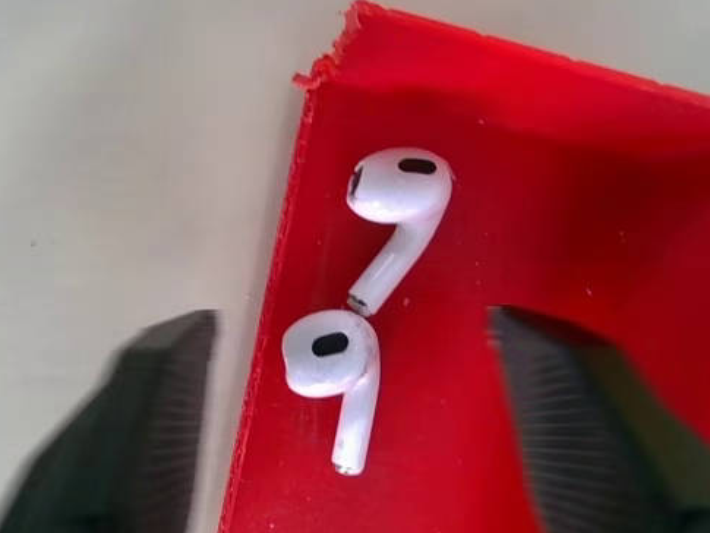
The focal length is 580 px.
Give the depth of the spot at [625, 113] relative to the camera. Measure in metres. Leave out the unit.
0.104
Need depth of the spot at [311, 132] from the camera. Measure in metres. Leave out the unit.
0.121
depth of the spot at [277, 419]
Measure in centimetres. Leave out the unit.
12.1
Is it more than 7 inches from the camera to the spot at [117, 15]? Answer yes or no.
no
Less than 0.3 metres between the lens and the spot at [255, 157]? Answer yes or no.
yes
